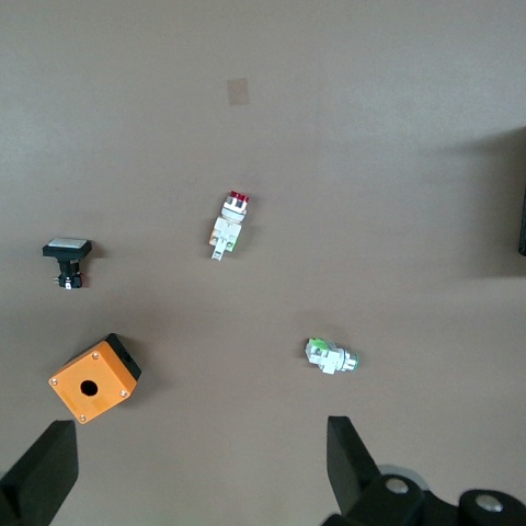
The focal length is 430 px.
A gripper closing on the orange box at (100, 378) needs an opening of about 0.10 meters.
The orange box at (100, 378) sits 0.51 meters from the camera.
